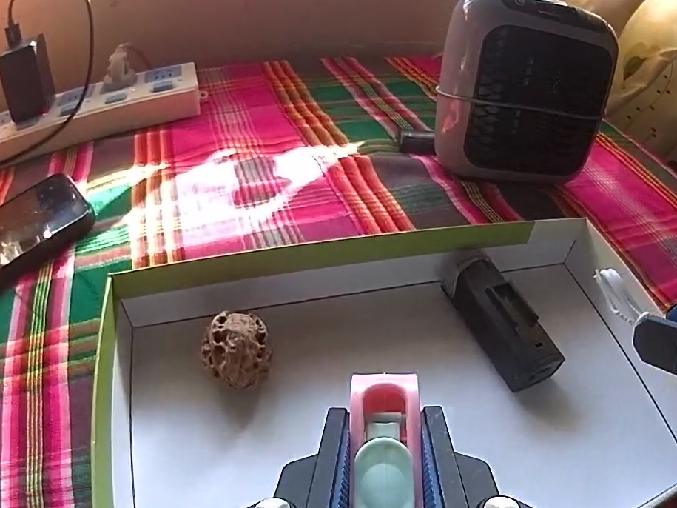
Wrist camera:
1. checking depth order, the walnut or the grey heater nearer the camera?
The walnut
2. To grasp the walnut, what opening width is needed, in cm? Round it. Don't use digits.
Three centimetres
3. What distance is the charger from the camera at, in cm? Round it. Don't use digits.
Twenty-five centimetres
